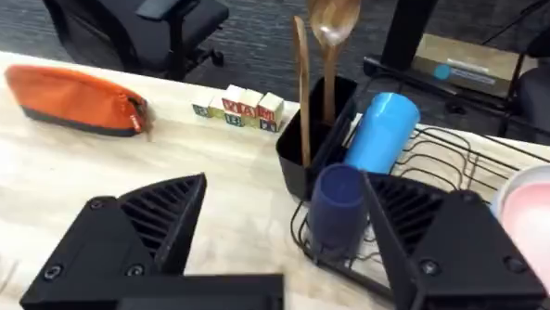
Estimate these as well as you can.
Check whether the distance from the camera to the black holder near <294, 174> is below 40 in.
Yes
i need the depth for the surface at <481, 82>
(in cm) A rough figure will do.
169 cm
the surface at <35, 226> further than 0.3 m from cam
Yes
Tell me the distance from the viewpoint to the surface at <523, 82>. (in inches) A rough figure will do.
48 in
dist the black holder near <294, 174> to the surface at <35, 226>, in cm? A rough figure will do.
39 cm
